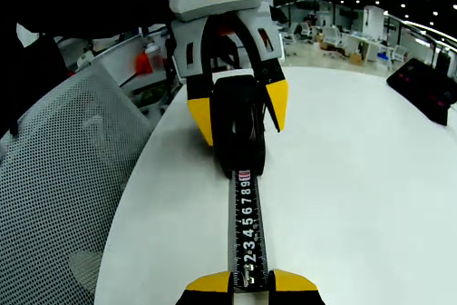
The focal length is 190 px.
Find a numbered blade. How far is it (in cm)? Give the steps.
Location: (247, 244)
Endpoints: (234, 232), (262, 229)
Apparent size = √((262 - 234)² + (232 - 229)²) = 28 px
Actual size ≈ 2.1 cm
Depth = focal length · actual size / apparent size = 190 · 2.1 / 28 = 14.2 cm
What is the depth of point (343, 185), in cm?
17.7
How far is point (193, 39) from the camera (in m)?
0.139
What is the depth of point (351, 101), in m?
0.310
